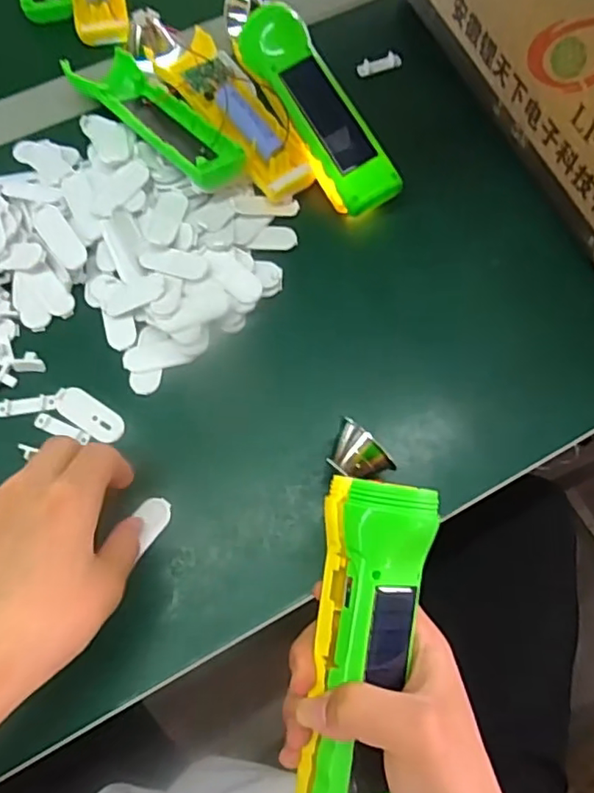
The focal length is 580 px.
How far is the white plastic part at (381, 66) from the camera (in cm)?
46.7
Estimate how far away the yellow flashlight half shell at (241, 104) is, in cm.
42.4
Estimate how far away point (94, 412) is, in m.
0.368
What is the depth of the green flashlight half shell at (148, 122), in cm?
40.7
